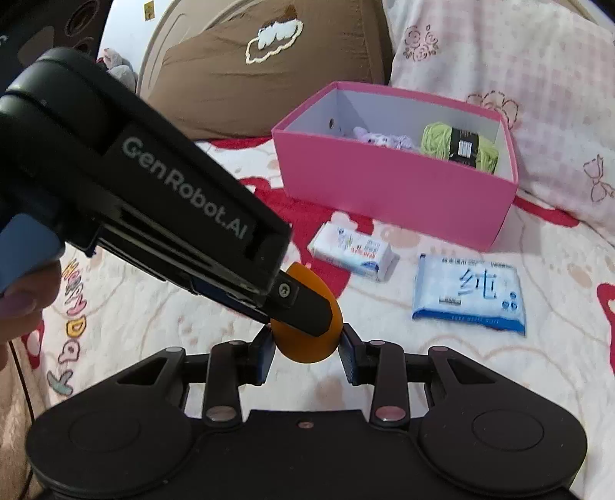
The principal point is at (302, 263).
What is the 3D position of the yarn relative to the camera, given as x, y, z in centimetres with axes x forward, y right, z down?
(35.2, 19.1, -19.0)
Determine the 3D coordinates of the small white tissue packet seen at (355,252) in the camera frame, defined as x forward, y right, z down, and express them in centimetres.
(30.1, 5.4, -1.4)
